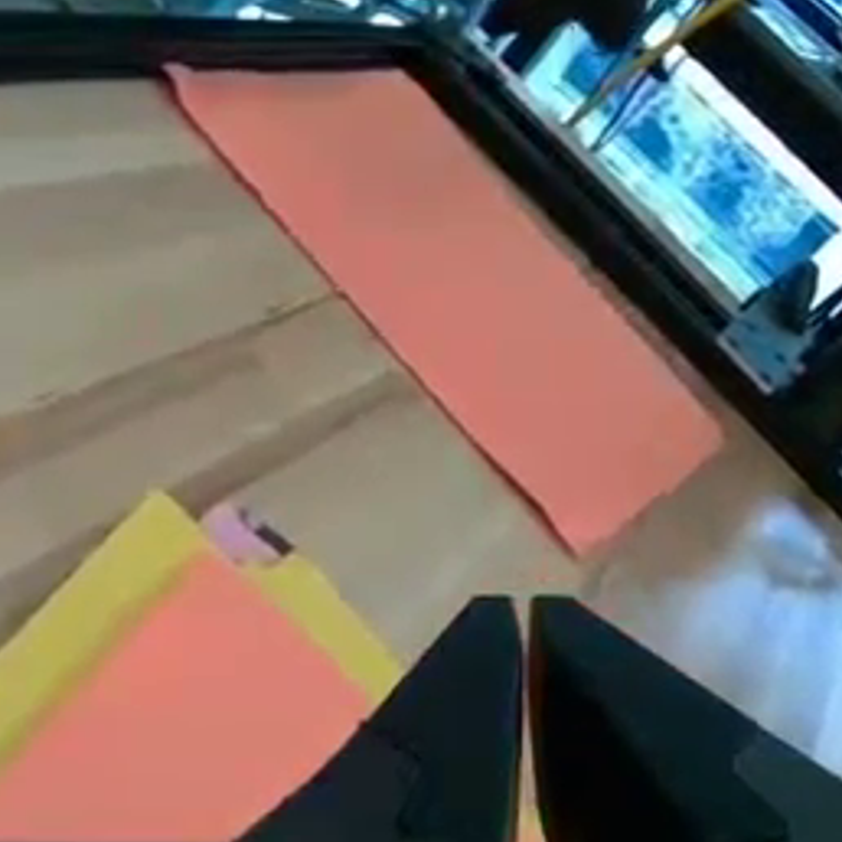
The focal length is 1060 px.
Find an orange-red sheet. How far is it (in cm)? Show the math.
Pixel: (416, 230)
Edge pixels: (281, 75), (652, 496)
Apparent size = sqrt((652 - 281)**2 + (496 - 75)**2) = 561 px
Physical size ~ 33.7 cm
Depth = focal length * physical size / apparent size = 1060 * 33.7 / 561 = 63.7 cm
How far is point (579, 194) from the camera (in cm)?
78.8
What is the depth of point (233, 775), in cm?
29.3
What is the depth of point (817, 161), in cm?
116.4
